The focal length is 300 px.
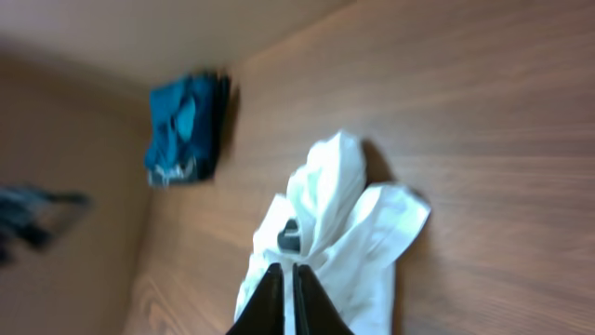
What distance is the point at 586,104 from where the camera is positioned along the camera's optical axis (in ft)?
0.709

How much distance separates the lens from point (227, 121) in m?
0.657

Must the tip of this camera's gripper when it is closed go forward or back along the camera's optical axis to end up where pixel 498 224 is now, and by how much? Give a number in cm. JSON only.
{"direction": "forward", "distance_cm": 14.6}

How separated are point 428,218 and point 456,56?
0.162m

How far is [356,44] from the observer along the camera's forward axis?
0.405m

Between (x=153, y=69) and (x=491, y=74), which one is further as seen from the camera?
(x=153, y=69)

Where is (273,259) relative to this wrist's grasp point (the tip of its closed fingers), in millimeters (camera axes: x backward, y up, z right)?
(-234, -66, -23)

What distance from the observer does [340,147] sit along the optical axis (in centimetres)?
32.9

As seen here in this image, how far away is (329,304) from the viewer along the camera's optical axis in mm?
66

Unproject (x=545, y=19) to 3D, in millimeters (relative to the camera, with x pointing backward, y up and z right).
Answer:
(-246, 121, 206)

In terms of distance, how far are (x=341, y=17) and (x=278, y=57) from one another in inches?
5.92

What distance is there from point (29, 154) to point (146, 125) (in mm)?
310

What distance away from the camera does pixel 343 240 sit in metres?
0.282

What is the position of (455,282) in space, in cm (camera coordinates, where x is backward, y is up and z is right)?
(-25.6, -9.9, 13.7)

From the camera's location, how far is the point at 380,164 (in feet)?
1.109

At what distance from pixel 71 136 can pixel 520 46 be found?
1.033 m

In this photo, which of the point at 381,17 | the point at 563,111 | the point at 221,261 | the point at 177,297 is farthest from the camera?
the point at 177,297

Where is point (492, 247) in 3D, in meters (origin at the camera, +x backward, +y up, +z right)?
(-0.241, -0.065, 0.160)

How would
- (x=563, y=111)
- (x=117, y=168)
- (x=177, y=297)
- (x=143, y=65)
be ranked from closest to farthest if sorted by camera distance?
(x=563, y=111), (x=177, y=297), (x=143, y=65), (x=117, y=168)

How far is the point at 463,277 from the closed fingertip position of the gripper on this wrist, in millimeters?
221

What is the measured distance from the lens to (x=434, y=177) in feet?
0.946

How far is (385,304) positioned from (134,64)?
818 millimetres

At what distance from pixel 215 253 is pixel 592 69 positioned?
0.567 metres

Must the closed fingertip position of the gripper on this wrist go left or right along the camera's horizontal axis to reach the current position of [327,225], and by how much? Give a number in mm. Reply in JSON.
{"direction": "right", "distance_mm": 33}

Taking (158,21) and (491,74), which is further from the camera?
(158,21)

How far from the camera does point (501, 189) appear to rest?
24.5 centimetres

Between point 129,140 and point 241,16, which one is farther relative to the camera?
point 129,140
